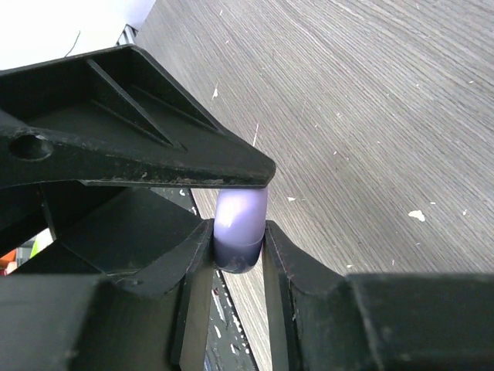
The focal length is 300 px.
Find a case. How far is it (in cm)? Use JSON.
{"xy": [240, 212], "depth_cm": 11.3}
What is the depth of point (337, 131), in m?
0.26
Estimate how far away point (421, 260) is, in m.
0.20
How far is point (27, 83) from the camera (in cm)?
9.4
